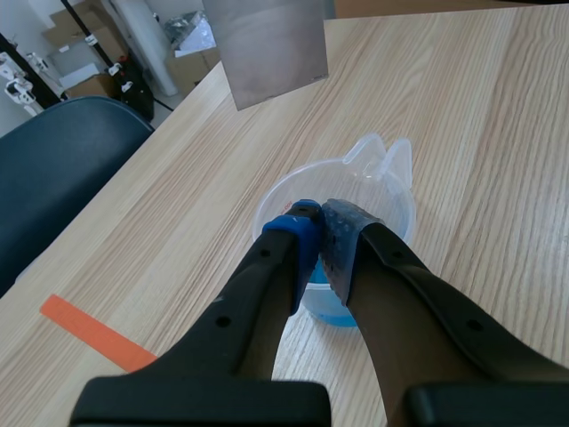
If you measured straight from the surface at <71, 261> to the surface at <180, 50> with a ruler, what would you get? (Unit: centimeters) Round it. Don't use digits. one hundred ninety-four centimetres
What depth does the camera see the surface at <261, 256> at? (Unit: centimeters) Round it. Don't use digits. nine centimetres
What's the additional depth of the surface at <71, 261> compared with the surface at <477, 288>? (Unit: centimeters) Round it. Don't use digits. thirteen centimetres
